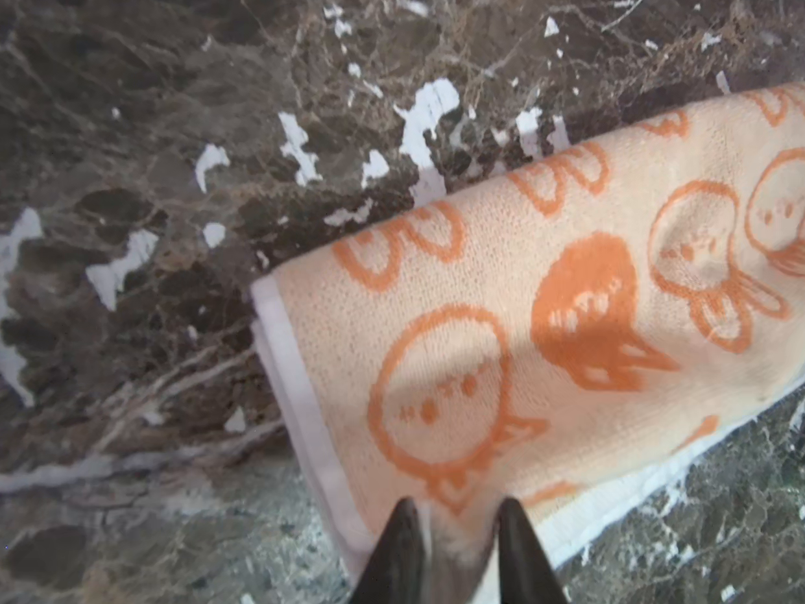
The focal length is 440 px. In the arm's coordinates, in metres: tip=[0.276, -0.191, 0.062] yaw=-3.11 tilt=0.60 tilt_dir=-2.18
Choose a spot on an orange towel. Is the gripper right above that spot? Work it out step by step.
Orange towel: at (552, 330)
Going straight down, the gripper lands at: (422, 484)
Offset right in the picture ≈ 0.048 m
Offset up in the picture ≈ 0.033 m
Picture right, in the arm's axes = (cos(yaw), sin(yaw)) = (cos(-3.11), sin(-3.11)) = (-1.000, -0.032)
Picture up, in the arm's axes = (-sin(yaw), cos(yaw)) = (0.032, -1.000)
Move = offset right × picture right + offset up × picture up = 0.048 × (-1.000, -0.032) + 0.033 × (0.032, -1.000) = (-0.047, -0.035) m
Goal = tip + move = (0.276, -0.191) + (-0.047, -0.035) = (0.229, -0.226) m
Length of the move = √((-0.047)² + (-0.035)²) = 0.059 m
Lined up (within 0.02 m)? 0.059 ≥ 0.02, so no
